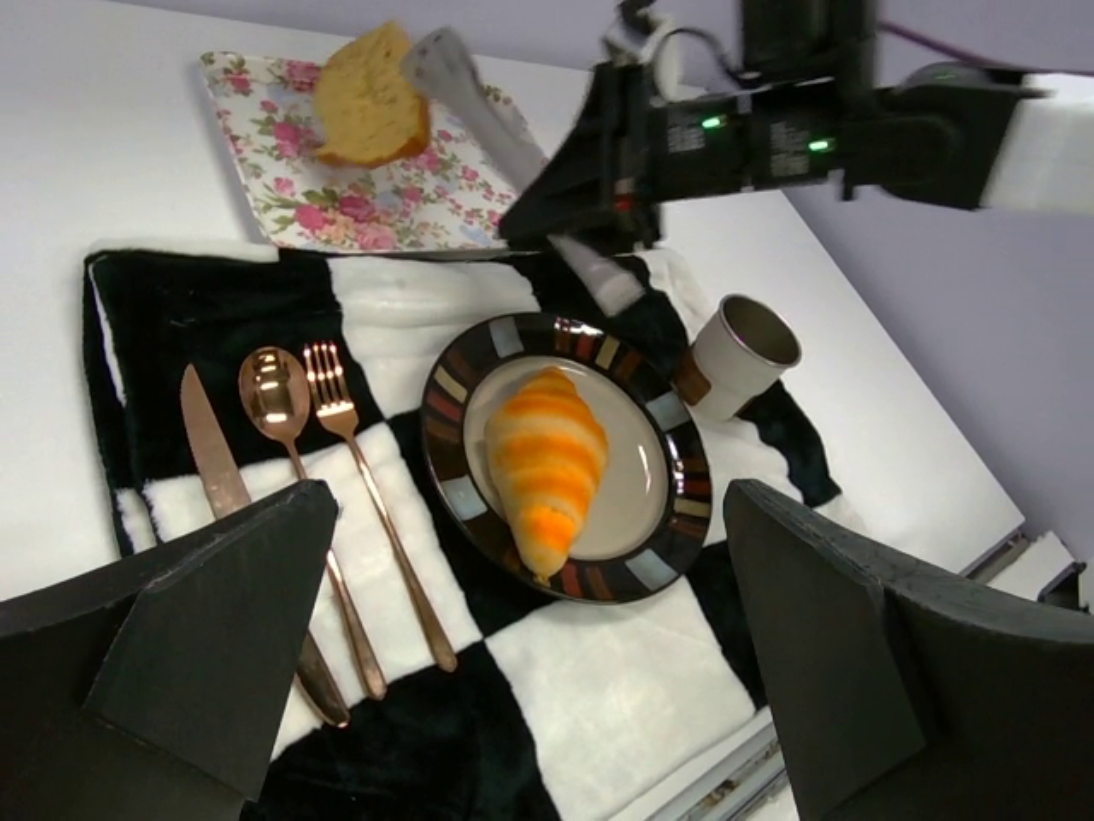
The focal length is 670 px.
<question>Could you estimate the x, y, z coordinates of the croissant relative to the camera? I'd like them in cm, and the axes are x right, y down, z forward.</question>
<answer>-0.5, 1.0, 41.0</answer>
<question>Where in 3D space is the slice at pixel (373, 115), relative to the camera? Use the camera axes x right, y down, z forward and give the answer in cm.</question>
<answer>-13.0, -22.2, 48.4</answer>
